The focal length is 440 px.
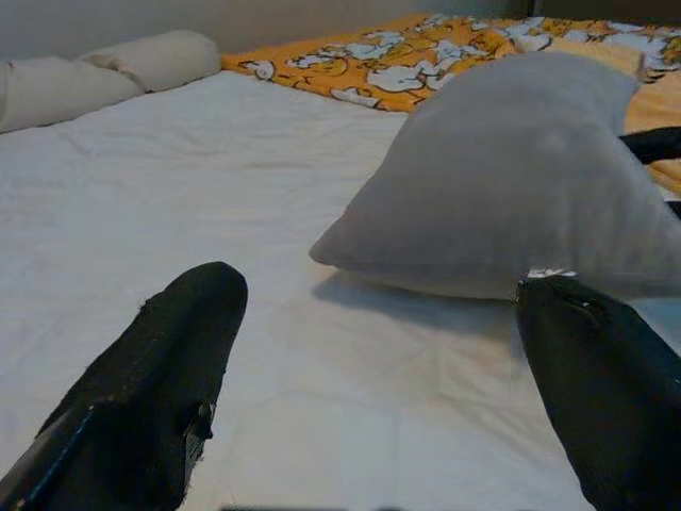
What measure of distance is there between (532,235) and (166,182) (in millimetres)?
516

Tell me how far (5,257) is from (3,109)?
517mm

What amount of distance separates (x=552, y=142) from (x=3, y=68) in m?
1.027

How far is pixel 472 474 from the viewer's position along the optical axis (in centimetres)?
27.1

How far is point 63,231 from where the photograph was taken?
0.529 m

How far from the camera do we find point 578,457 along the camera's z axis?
76 mm

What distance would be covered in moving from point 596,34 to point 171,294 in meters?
1.494

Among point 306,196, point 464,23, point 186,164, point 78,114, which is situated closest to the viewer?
point 306,196

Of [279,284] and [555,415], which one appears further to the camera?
[279,284]

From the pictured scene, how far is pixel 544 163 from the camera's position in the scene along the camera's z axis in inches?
11.37

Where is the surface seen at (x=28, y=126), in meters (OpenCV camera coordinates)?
(-0.626, -0.257, 0.851)

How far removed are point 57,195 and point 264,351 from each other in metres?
0.456

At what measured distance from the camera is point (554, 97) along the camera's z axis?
328 mm

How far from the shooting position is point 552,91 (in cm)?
33.6

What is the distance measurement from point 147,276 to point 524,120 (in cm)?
37.6

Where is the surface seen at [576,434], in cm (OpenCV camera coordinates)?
(4.1, 3.2, 7.7)

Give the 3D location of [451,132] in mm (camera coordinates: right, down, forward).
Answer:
(81, -94, 331)

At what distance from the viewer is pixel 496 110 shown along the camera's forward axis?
0.335 meters

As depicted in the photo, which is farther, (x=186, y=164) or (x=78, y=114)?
(x=78, y=114)

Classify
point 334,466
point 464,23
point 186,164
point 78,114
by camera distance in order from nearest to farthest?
point 334,466 → point 186,164 → point 78,114 → point 464,23

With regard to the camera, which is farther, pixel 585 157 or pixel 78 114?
pixel 78 114

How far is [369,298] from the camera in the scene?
0.396 m

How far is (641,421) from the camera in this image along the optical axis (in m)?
0.063
